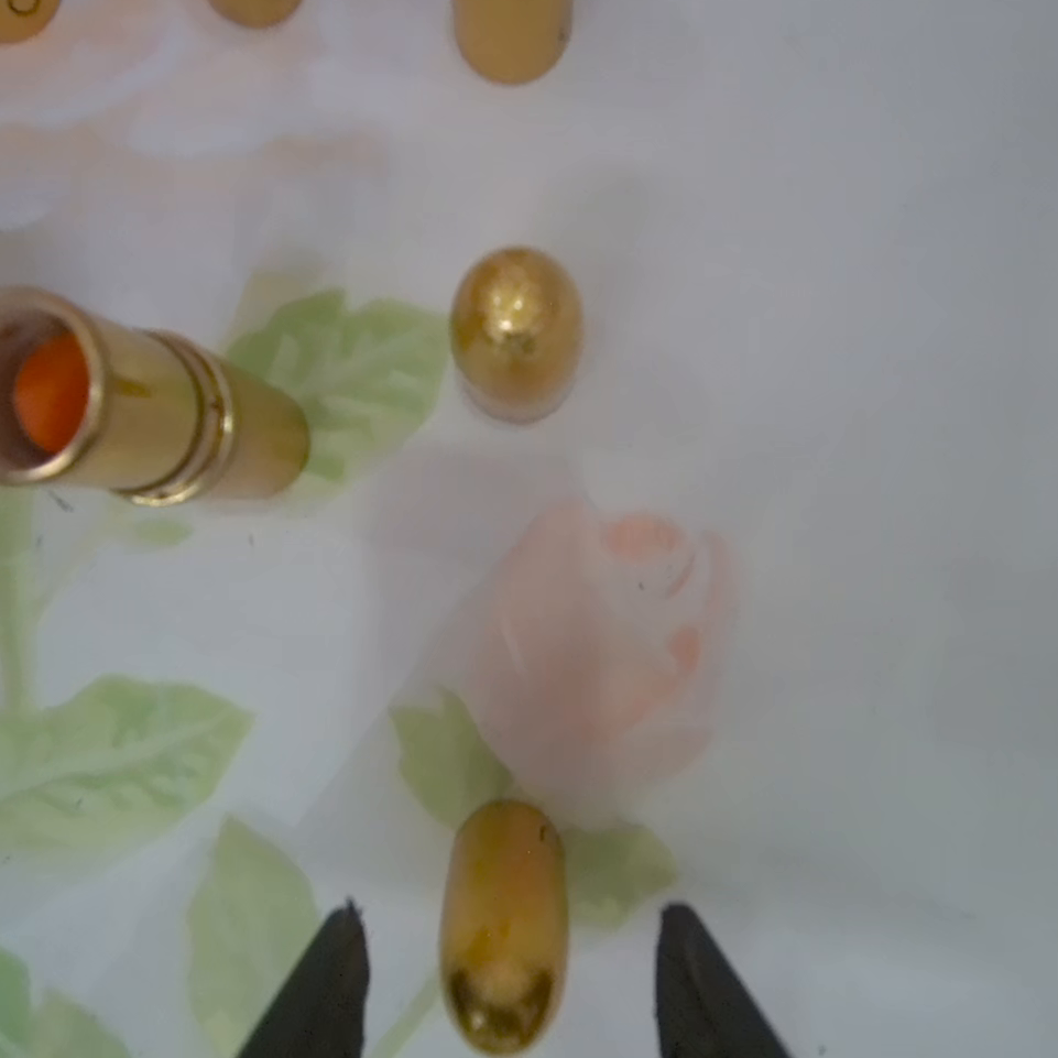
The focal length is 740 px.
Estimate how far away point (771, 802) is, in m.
0.124
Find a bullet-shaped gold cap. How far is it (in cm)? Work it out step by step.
Position in the image: (502, 911)
Edge pixels: (504, 799), (504, 1057)
Size in pixels = 1057 - 799 = 258 px
Actual size ≈ 3.6 cm
Distance = focal length · actual size / size in pixels = 740 · 3.6 / 258 = 10.3 cm
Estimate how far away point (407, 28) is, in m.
0.121
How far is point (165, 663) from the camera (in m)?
0.126
